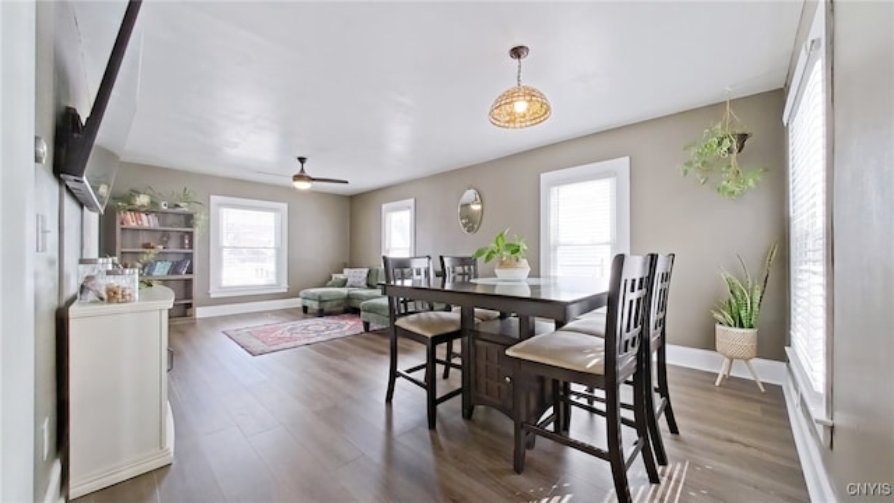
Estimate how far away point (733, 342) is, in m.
2.701
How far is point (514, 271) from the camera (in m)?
2.697
